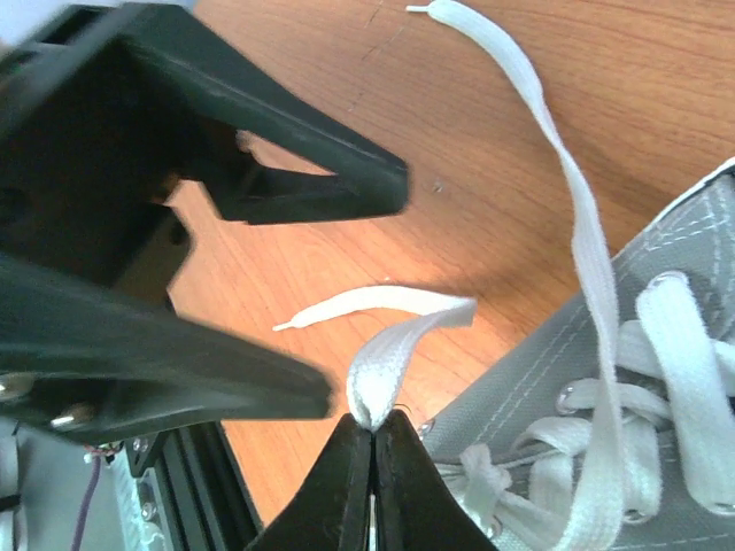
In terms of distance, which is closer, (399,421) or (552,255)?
(399,421)

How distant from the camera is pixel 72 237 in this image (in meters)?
0.11

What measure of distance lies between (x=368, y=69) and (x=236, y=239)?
152 mm

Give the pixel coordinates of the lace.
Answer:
(396,346)

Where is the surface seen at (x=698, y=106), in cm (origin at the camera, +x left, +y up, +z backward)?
(-10.4, 5.3, -14.0)

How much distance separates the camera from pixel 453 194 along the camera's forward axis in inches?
7.93

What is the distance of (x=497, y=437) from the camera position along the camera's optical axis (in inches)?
4.62

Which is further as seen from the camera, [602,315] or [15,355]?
[602,315]

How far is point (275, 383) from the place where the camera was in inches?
3.18

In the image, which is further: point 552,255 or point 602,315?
point 552,255

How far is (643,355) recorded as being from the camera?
9.3 cm

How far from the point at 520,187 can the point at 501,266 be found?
33mm

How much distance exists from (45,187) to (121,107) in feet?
0.10

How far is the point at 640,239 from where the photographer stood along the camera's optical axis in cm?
11.6

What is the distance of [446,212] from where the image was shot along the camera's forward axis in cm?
20.2

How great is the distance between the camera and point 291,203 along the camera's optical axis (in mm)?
140

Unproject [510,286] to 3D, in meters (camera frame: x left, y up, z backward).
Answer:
(-0.055, -0.005, -0.173)

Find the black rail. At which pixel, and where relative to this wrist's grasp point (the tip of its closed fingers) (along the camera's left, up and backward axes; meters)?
[196,495], offset (0.118, -0.117, -0.210)

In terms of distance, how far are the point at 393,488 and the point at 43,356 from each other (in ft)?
0.20
